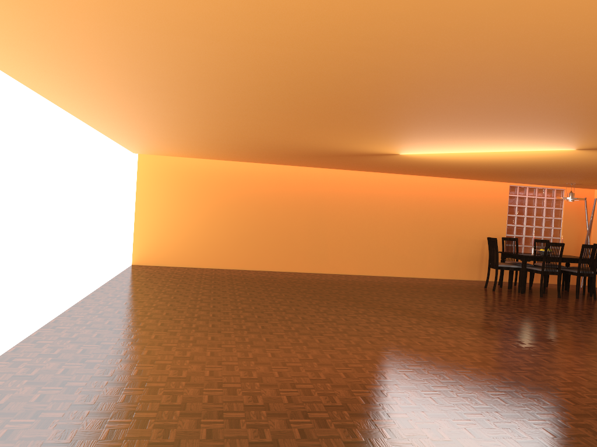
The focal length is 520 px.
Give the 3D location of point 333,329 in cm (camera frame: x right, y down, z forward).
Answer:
(30, 93, 452)

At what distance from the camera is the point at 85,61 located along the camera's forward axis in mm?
2650

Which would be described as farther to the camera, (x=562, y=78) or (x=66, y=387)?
(x=66, y=387)

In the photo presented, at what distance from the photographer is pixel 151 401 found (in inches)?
104

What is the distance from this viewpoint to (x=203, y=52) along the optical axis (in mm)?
2367

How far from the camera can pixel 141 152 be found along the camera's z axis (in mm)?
7407

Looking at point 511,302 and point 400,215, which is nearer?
point 511,302

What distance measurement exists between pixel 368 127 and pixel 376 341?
5.66ft

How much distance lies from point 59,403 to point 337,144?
351cm

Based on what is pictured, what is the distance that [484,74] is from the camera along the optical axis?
2422 millimetres

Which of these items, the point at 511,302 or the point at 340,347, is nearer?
the point at 340,347

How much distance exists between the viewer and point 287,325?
4.56m

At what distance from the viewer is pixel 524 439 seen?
246 centimetres

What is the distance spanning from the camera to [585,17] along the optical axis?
5.57ft

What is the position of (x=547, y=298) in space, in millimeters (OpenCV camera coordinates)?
(3532, 1070, 7326)

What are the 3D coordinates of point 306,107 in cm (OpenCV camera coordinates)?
(6, -78, 346)

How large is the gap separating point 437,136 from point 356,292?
2971 millimetres

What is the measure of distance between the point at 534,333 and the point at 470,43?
3.71 meters

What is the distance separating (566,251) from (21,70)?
30.0 feet

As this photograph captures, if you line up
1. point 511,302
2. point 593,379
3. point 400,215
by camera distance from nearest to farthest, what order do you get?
1. point 593,379
2. point 511,302
3. point 400,215

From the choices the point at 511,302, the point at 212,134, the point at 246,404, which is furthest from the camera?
the point at 511,302

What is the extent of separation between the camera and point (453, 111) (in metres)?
3.29

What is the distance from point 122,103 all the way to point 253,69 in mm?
1568
